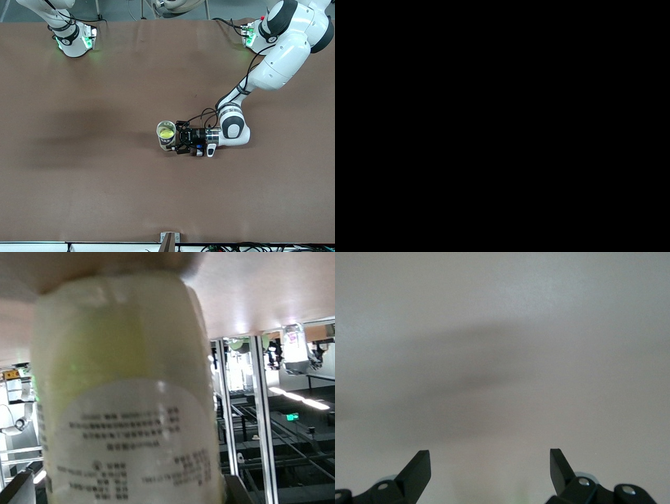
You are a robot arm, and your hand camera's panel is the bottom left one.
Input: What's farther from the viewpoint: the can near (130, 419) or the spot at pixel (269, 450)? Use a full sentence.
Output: Of the can near (130, 419) and the spot at pixel (269, 450), the one sitting further away is the spot at pixel (269, 450).
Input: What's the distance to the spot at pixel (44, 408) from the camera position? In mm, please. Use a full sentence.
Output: The spot at pixel (44, 408) lies at roughly 107 mm from the camera.
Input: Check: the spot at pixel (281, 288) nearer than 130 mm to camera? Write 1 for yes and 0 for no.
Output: 0
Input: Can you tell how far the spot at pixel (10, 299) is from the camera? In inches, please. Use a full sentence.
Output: Looking through the camera, the spot at pixel (10, 299) is about 4.6 in away.
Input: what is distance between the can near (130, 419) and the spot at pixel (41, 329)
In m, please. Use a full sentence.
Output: The segment joining the can near (130, 419) and the spot at pixel (41, 329) has a length of 0.043 m.
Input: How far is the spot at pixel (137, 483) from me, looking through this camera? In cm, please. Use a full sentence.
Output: The distance between the lens and the spot at pixel (137, 483) is 9.9 cm.
